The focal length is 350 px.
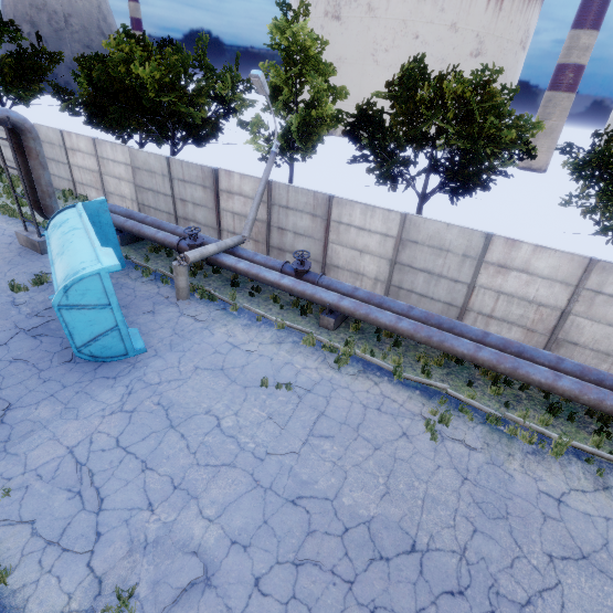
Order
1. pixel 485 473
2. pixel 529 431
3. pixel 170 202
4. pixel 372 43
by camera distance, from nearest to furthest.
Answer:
1. pixel 485 473
2. pixel 529 431
3. pixel 170 202
4. pixel 372 43

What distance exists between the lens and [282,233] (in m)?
15.4

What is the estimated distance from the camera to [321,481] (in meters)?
7.43

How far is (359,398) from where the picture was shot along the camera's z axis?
31.4ft

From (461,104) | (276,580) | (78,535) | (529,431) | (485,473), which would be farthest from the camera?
(461,104)

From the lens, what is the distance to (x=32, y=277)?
1354cm

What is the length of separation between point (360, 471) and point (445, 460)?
6.84ft

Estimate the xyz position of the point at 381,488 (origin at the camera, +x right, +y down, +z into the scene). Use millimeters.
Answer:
(1601, 3833, 7358)

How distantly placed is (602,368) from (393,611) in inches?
397

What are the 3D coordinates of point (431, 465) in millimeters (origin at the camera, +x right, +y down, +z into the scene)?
(2864, 3624, 7906)

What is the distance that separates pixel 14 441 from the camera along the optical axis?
307 inches

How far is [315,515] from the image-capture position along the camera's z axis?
6817mm

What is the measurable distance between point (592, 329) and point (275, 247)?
39.7 ft

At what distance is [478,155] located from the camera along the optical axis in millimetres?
13341

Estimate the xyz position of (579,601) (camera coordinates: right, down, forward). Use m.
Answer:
(4.68, 5.05, 5.81)

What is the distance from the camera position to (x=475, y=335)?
415 inches

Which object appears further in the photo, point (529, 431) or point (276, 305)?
point (276, 305)

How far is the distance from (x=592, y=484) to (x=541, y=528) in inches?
82.2

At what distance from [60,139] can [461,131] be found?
21.7 m

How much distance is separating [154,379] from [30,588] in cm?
464

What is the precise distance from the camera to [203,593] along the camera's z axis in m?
5.68

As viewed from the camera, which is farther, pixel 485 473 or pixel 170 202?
pixel 170 202
